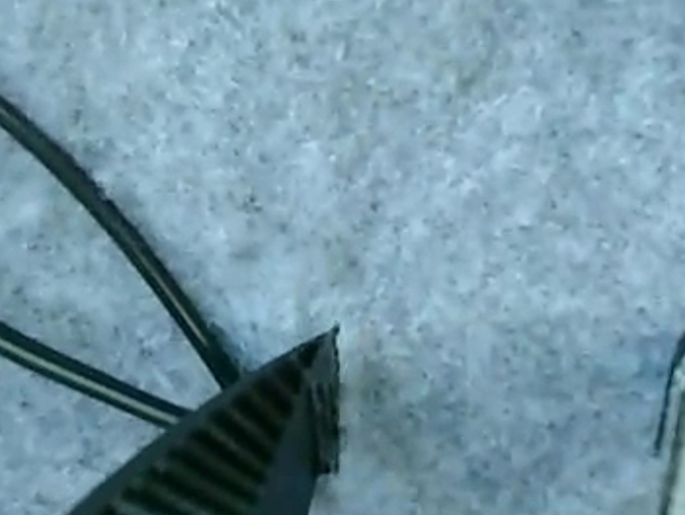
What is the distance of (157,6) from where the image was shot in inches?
4.67

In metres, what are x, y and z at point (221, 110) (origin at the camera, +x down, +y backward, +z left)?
(-0.020, -0.122, 0.017)

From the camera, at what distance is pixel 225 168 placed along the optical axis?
126 millimetres

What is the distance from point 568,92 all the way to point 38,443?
102 millimetres

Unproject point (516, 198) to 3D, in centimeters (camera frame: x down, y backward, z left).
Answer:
(-0.8, -11.8, -2.4)

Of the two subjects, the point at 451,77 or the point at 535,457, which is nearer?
the point at 451,77

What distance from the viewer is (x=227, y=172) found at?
0.413 ft

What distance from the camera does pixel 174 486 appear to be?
0.10 meters

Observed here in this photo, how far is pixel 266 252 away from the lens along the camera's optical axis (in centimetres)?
13.0

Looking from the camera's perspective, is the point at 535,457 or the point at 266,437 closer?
the point at 266,437

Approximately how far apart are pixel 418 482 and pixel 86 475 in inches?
2.18

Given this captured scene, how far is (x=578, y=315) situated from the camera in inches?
4.85

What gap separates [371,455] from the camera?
14.0 centimetres

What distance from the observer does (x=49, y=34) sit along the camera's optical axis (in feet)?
0.41

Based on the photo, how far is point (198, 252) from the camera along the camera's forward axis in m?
0.13

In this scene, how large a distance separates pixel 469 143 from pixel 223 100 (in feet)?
0.11

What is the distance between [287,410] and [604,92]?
57mm

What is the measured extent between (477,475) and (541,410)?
0.02 meters

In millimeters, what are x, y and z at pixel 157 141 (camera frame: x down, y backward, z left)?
(-17, -126, 26)

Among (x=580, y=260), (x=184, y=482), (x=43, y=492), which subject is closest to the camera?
(x=184, y=482)

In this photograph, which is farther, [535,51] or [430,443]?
[430,443]

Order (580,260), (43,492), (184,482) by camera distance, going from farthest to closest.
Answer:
(43,492) → (580,260) → (184,482)
